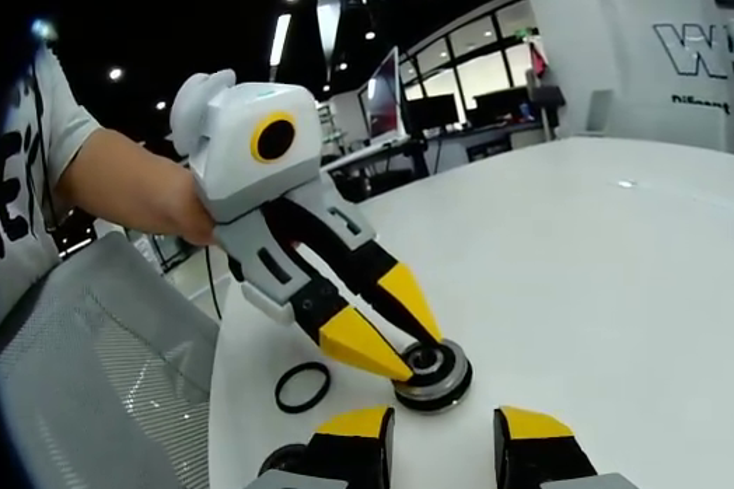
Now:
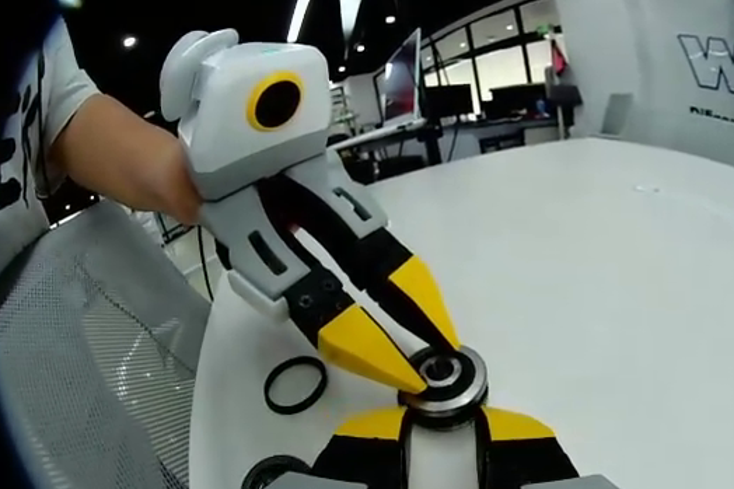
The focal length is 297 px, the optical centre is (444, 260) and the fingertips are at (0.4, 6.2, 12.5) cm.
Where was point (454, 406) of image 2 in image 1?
[438, 390]
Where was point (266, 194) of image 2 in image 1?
[270, 215]
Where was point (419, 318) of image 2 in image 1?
[406, 316]
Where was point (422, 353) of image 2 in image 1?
[411, 347]
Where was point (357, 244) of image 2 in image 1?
[350, 255]
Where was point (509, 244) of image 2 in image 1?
[491, 247]
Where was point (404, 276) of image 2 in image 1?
[391, 281]
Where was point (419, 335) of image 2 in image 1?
[406, 331]
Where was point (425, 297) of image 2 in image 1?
[410, 298]
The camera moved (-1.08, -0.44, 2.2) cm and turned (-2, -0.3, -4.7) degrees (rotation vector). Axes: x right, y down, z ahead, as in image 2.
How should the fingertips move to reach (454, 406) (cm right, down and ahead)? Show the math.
In image 1: (438, 390)
Lens distortion: too large to triangulate
Depth ≈ 11.2 cm
Right of the camera ≈ 0.4 cm
Down from the camera ≈ 6.0 cm
From the fingertips = (right, down, depth) - fingertips = (0.4, 6.0, 11.2) - (0.4, 6.2, 12.5) = (0.0, -0.2, -1.3) cm
Between the fingers? yes
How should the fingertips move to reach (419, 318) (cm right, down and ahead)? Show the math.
In image 1: (406, 316)
Lens distortion: small
With the camera's turn undone = (406, 316) rotated by (2, 0.3, 4.7) degrees = (404, 302)
Shift in y = 302 - 318 = -16 px
Pixels from centre = 302 - 260 = 42 px
Depth = (focal length × move down - pixels from centre × move ahead) / shift = (297 × (-0.44) - 42 × 2.2) / (-16) = (-130.68 - 92.4) / (-16) = -223.08 / (-16) = 13.9 cm
Right of the camera = (x - centre x) × depth / focal length = (419 - 444) × 13.9 / 297 = -1.2 cm
Down from the camera = (y - centre y) × depth / focal length = (318 - 260) × 13.9 / 297 = 2.7 cm
From the fingertips = (right, down, depth) - fingertips = (-1.2, 2.7, 13.9) - (0.4, 6.2, 12.5) = (-1.6, -3.5, 1.4) cm
Between the fingers? no
